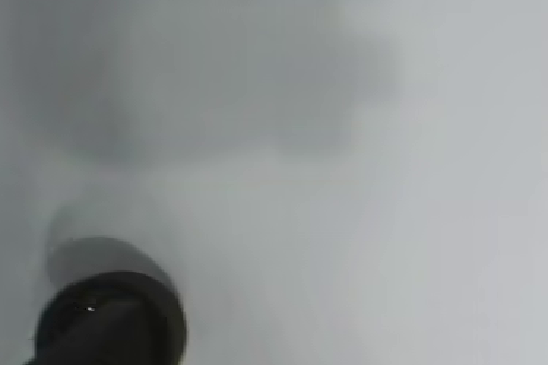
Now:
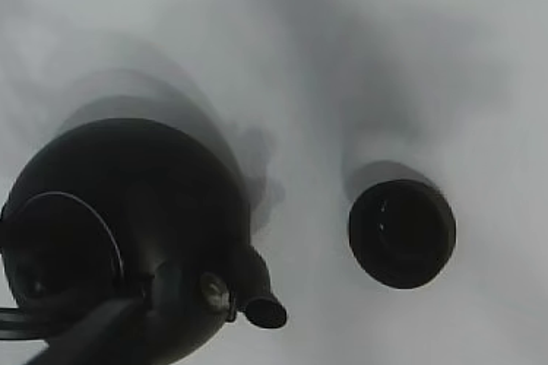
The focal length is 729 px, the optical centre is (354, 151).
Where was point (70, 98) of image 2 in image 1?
out of view
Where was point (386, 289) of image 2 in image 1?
out of view
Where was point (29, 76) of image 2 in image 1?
out of view
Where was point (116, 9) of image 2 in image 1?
out of view
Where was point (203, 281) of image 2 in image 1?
out of view
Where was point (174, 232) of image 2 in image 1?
out of view
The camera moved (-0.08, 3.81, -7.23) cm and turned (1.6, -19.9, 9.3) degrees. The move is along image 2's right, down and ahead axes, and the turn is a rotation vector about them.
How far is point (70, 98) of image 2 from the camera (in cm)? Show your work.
Match in image 1: out of view, so can't triangulate
Depth by eye ≈ 43.0 cm
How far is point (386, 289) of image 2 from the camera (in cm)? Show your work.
Match in image 1: out of view, so can't triangulate
Depth by eye ≈ 36.3 cm
